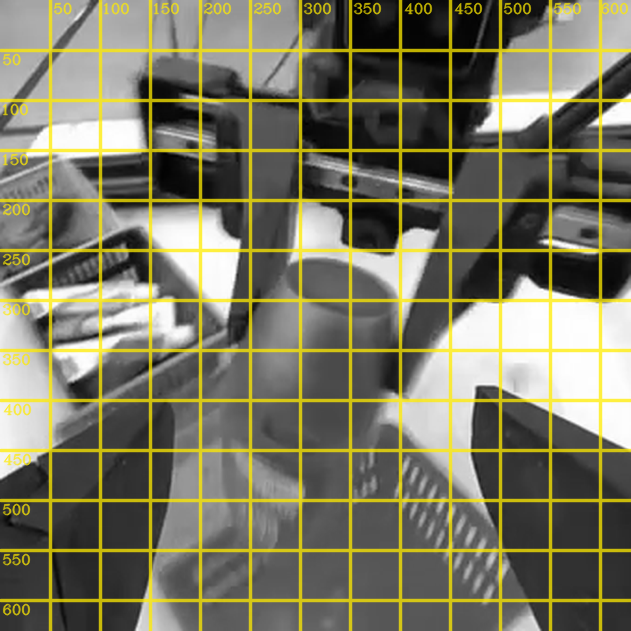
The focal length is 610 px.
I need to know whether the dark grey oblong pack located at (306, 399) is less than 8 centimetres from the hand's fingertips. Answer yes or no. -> Yes.
